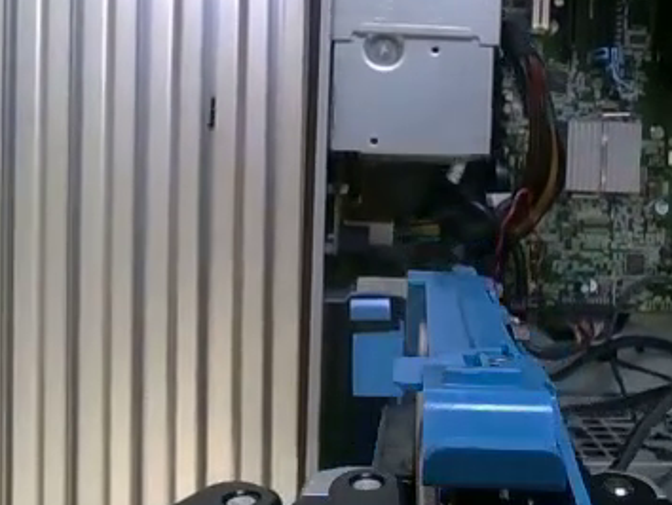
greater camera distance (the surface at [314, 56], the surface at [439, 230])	The surface at [439, 230]
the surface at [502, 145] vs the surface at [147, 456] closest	The surface at [502, 145]
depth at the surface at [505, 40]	0.362m
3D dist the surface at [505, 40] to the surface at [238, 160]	0.182m
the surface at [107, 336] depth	0.476m
